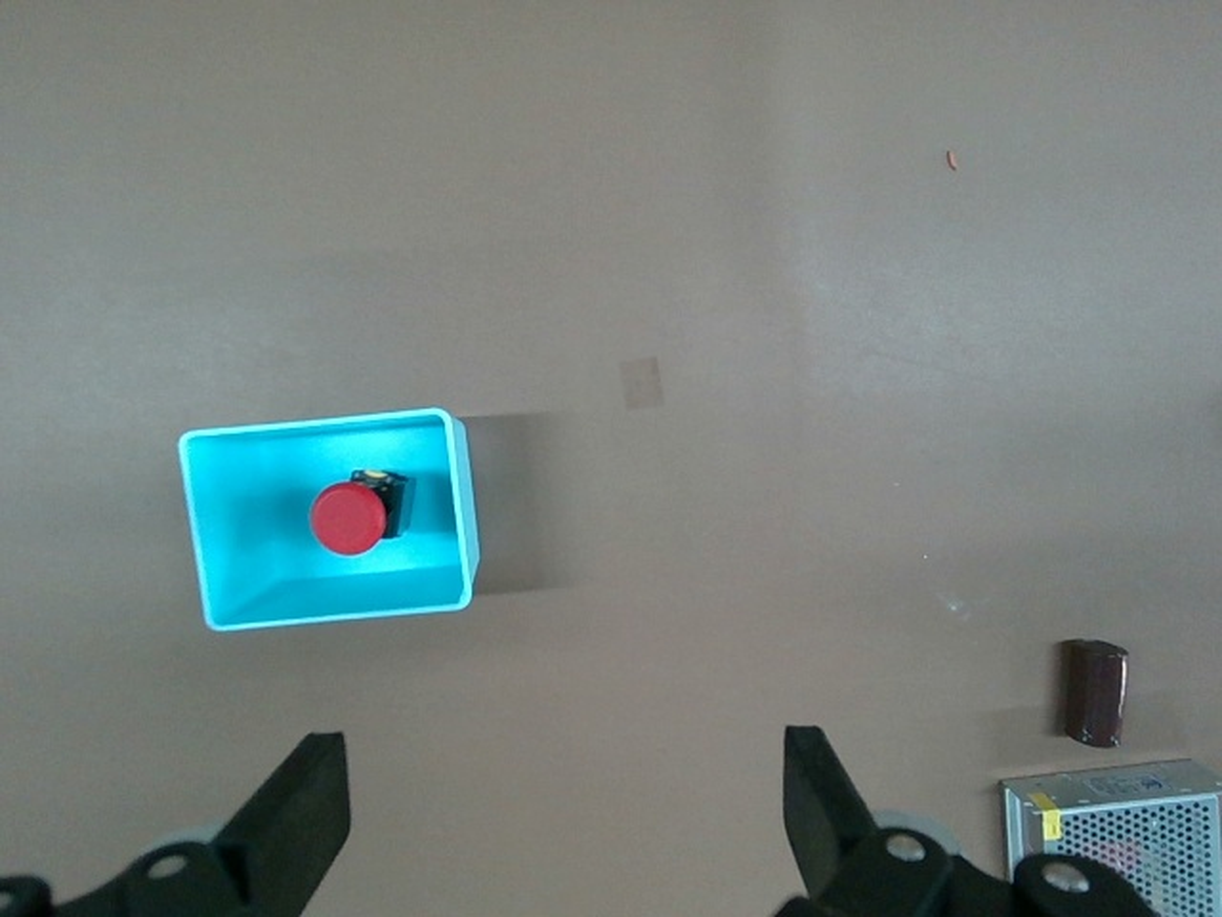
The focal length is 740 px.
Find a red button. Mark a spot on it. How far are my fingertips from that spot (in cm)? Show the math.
Where the fingertips would meet: at (570, 746), depth: about 16.4 cm
Red button: at (350, 514), depth: about 37.9 cm
Ahead = object depth - fingertip depth = 37.9 - 16.4 = 21.5 cm
Right of the fingertips: about -12.6 cm
Down from the fingertips: about -3.8 cm
Total distance = sqrt(ahead^2 + right^2 + down^2) = sqrt(21.5^2 + (-12.6)^2 + (-3.8)^2) = 25.2 cm
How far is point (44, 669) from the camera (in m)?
0.46
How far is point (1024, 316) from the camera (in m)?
0.45
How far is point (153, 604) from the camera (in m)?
0.46
